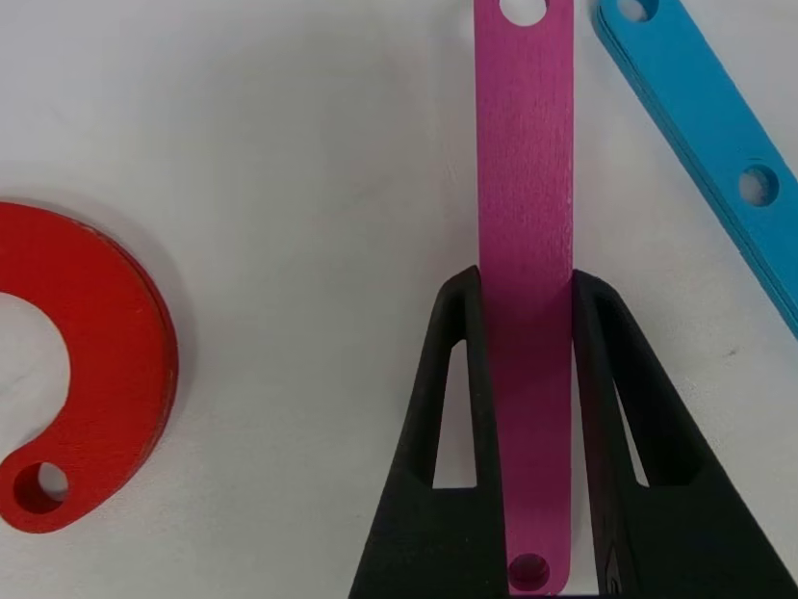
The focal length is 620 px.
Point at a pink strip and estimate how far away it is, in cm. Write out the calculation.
Position in the image: (524, 119)
Endpoints: (482, 285), (571, 285)
Size in pixels = 571 - 482 = 89 px
Real size ~ 1.7 cm
Distance = focal length * real size / size in pixels = 620 * 1.7 / 89 = 11.8 cm
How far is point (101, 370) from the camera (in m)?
0.12
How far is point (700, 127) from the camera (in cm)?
14.3
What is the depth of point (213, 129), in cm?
13.8
